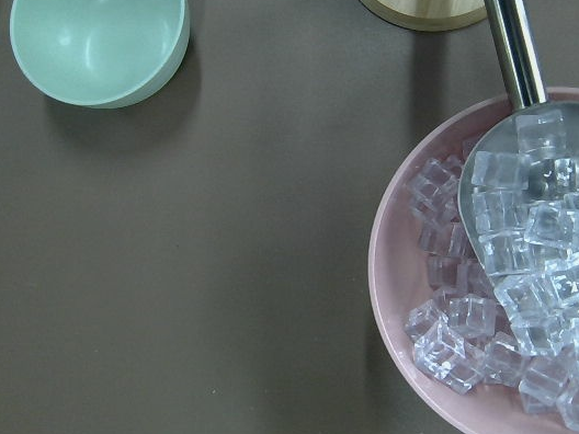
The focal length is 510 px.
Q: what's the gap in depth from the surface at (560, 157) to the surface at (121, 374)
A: ~12.4 cm
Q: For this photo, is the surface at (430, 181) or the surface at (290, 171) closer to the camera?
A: the surface at (430, 181)
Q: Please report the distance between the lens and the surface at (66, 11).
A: ~40.9 cm
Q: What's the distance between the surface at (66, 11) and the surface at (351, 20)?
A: ~22.5 cm
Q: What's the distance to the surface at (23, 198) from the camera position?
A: ~43.0 cm
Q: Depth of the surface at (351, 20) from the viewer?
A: ~39.7 cm
